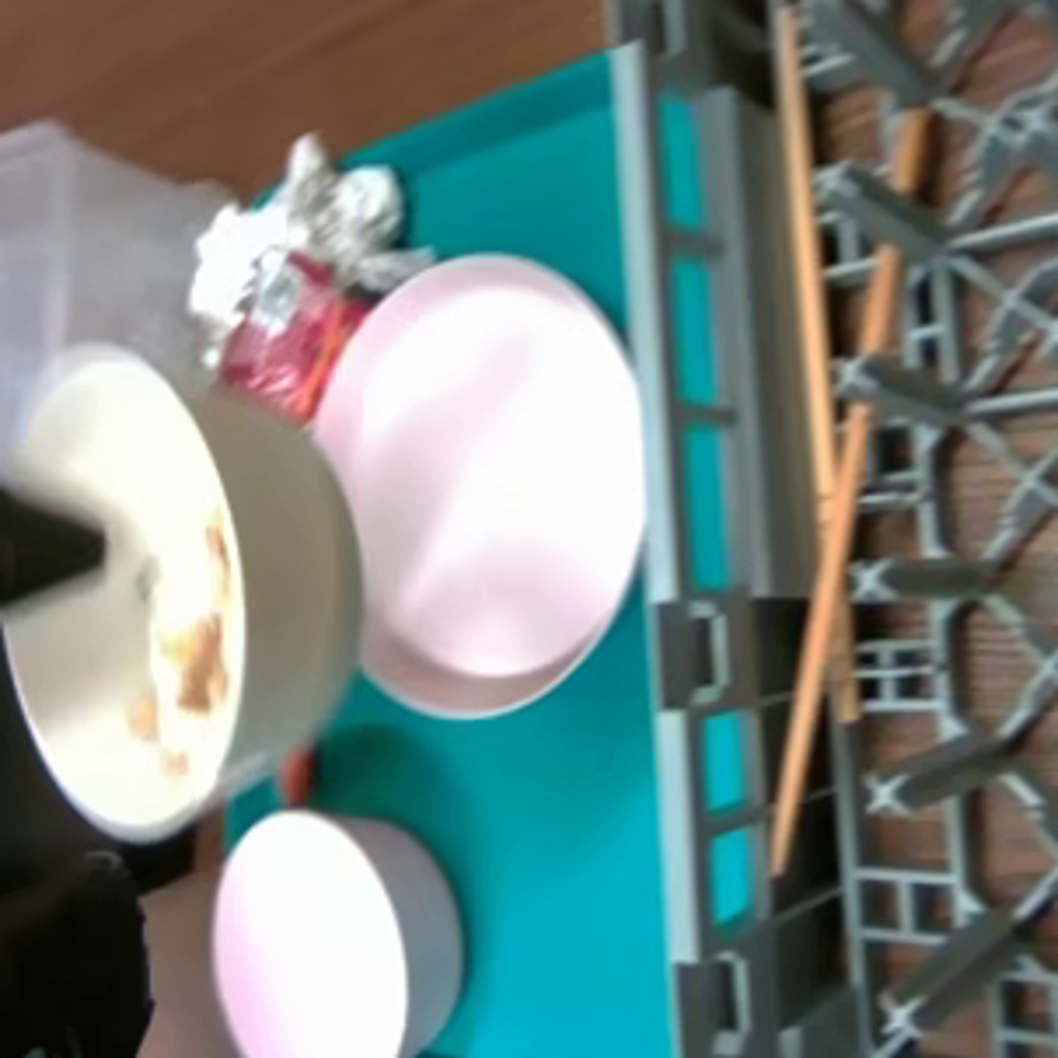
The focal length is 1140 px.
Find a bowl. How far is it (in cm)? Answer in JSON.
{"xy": [179, 661], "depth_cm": 32.0}
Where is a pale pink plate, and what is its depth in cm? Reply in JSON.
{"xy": [483, 406], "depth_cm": 48.2}
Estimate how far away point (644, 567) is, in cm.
43.1
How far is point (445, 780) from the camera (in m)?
0.487
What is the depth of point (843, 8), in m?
0.309
